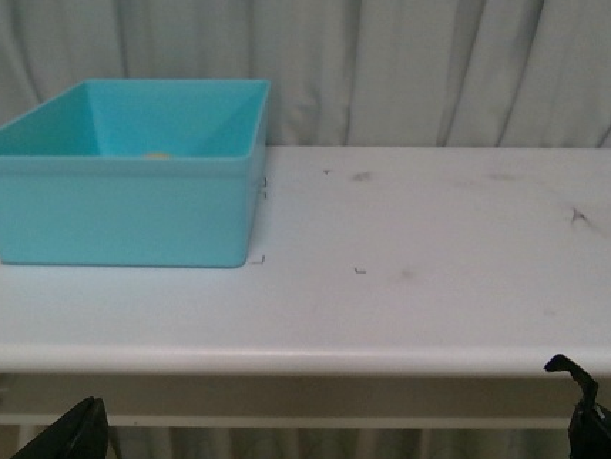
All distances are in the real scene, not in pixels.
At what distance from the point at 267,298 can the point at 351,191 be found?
0.246m

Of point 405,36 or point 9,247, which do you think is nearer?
point 9,247

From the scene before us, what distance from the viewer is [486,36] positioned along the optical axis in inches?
27.79

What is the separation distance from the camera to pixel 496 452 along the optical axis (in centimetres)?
87.4

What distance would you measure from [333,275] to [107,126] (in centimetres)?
38.9

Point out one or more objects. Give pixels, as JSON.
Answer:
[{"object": "turquoise bin", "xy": [120, 208]}]

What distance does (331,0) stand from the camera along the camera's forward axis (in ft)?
2.227

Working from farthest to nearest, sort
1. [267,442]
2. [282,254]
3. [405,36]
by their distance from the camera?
[267,442] → [405,36] → [282,254]

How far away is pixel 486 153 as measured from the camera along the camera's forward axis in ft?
2.575

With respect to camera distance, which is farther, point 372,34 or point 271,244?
point 372,34

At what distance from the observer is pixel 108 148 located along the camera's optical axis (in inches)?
28.73

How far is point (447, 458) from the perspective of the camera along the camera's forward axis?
36.42 inches

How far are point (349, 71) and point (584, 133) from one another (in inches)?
12.13

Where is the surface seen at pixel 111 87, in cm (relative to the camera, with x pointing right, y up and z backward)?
(-23.7, 17.3, -70.0)

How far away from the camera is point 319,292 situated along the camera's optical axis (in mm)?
479

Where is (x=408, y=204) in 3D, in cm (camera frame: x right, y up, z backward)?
(11.4, 2.7, -64.6)

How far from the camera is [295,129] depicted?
739 mm

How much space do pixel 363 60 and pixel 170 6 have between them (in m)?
0.237
